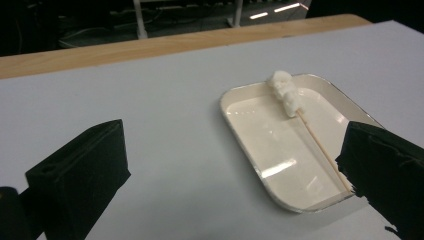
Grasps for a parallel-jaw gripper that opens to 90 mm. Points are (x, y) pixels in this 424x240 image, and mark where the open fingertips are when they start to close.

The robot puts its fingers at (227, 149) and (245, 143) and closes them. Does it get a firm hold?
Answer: Yes

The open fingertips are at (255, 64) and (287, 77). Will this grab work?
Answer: No

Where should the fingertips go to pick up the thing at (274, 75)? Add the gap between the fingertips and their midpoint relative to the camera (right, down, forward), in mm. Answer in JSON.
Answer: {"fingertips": [[227, 155], [251, 148]], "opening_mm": 26, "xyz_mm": [27, 31, 210]}

